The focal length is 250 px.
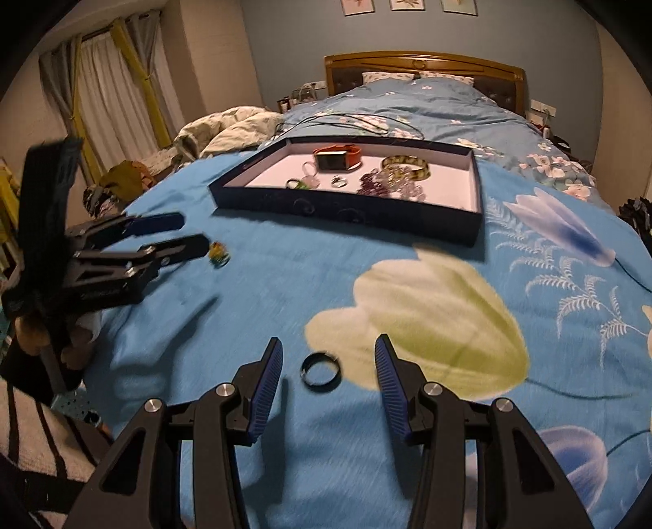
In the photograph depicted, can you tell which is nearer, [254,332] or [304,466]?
[304,466]

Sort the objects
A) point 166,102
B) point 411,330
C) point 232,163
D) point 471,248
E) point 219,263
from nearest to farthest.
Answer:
point 411,330, point 471,248, point 219,263, point 232,163, point 166,102

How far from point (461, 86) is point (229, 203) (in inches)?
77.92

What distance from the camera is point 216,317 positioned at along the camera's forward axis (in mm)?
168

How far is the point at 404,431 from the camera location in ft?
0.21

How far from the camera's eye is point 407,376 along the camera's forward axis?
8.5cm

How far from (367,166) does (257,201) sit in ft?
0.51

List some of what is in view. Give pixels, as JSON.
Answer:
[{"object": "black ring", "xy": [320, 371]}]

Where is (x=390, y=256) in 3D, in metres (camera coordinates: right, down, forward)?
(0.048, -0.019, 0.184)

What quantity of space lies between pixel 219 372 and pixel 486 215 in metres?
0.26

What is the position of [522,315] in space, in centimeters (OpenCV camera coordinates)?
(12.9, 2.2, 12.7)

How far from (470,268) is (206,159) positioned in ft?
1.92

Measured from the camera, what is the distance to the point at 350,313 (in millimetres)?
155

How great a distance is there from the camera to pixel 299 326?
153 millimetres

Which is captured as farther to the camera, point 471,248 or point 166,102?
point 166,102

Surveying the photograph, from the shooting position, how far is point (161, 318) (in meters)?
0.17

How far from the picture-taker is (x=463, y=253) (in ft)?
0.57

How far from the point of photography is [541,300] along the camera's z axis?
0.13 meters
